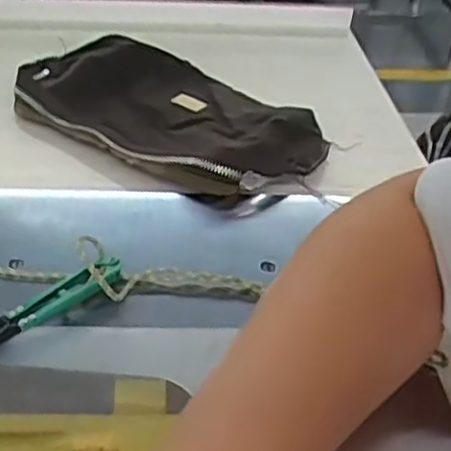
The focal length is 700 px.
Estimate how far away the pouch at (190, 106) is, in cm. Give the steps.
Edge pixels: (33, 61), (311, 173)
Physical size ≈ 24.0 cm
Apparent size = √((311 − 33)² + (173 − 61)²) = 300 px
Distance from the camera = focal length × physical size ÷ apparent size = 700 × 24.0 ÷ 300 = 56.0 cm
